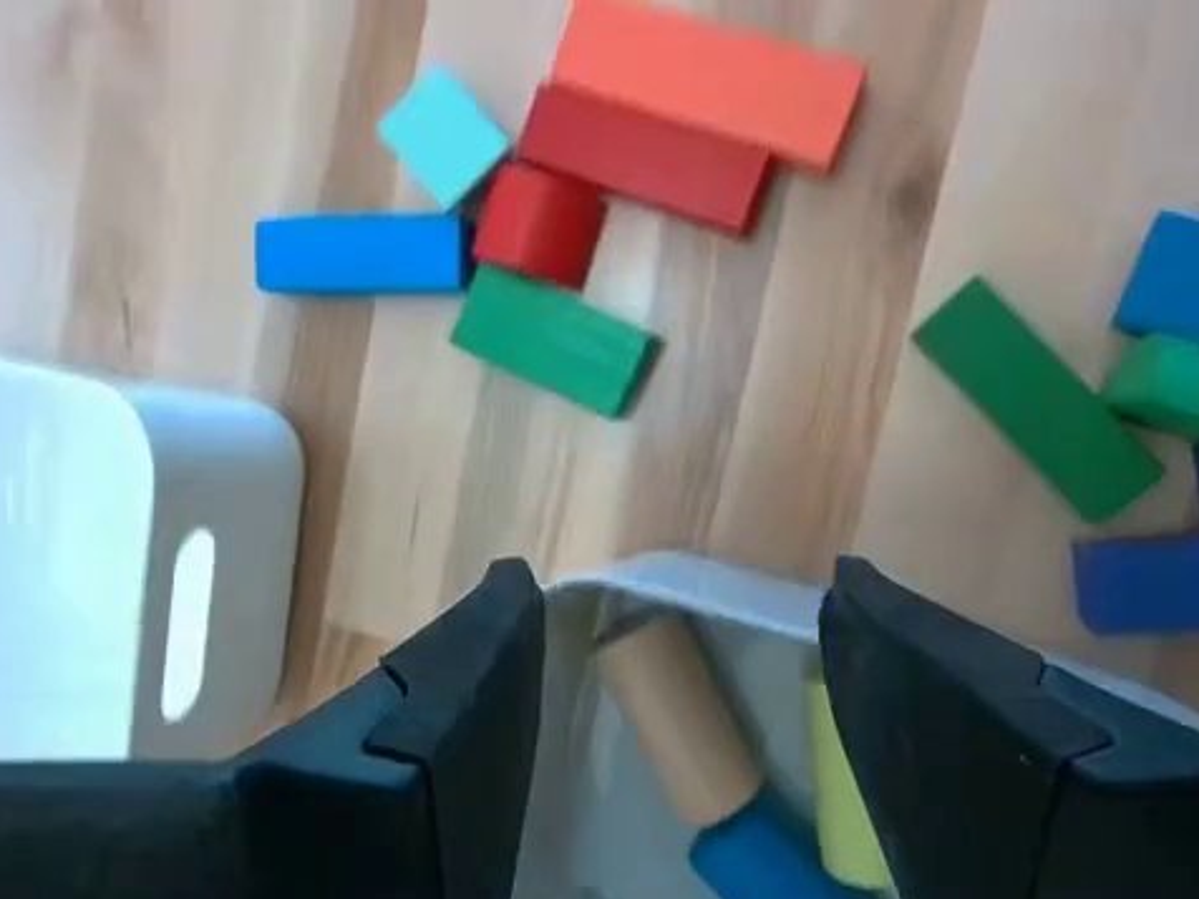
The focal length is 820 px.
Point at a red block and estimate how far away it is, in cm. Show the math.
Position in the image: (666, 164)
Opposite edges: (528, 121), (761, 195)
Size in pixels = √((761 − 528)² + (195 − 121)²) = 244 px
Actual size ≈ 7.5 cm
Distance from the camera = focal length × actual size / size in pixels = 820 × 7.5 / 244 = 25.2 cm
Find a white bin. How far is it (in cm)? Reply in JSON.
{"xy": [46, 514], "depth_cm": 31.8}
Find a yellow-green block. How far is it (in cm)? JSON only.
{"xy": [852, 852], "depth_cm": 23.0}
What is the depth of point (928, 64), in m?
0.239
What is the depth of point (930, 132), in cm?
24.0
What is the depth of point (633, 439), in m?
0.267
